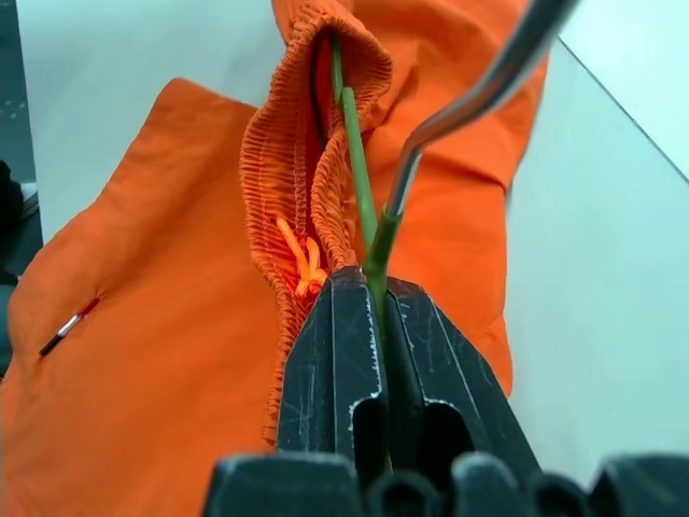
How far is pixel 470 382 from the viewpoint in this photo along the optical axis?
0.203ft

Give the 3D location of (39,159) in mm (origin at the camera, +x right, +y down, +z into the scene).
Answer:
(-187, -60, 262)

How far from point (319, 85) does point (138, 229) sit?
0.445 feet

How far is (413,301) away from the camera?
0.244 feet

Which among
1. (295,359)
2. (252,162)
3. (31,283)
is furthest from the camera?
(31,283)

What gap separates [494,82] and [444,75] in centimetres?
19.3

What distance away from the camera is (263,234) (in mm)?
144

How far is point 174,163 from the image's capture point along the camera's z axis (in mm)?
250

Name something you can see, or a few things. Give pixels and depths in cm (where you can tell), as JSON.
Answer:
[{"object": "gathered waistband", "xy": [273, 161], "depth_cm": 15.2}, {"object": "wire hanger", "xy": [360, 161]}]

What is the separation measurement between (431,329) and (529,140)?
21.8 cm

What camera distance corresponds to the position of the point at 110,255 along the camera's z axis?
226 millimetres

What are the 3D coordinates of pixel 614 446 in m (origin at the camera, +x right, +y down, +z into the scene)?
(0.115, 0.079, 0.176)

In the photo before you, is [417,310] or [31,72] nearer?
[417,310]

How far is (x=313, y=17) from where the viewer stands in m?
0.148

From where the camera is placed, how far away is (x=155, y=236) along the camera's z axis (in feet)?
0.758

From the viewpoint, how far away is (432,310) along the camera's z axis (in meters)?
0.073

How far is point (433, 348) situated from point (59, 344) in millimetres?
207

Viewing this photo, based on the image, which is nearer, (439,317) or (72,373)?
(439,317)
